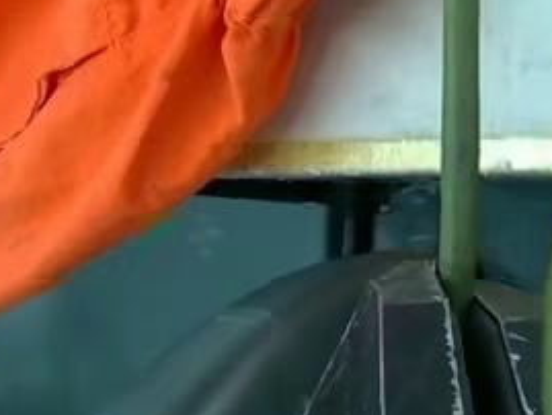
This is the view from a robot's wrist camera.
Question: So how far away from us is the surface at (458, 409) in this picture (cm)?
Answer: Looks like 6.2 centimeters.

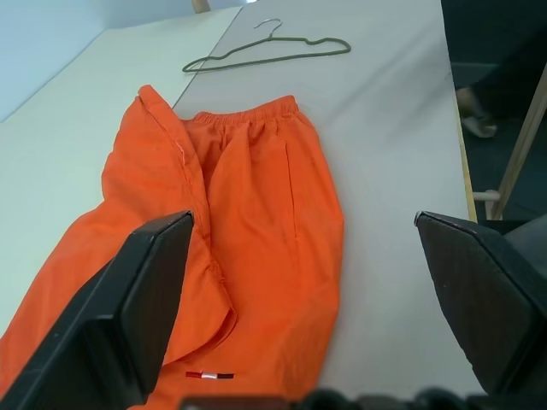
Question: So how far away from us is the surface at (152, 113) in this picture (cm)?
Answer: Looks like 38.4 centimeters.

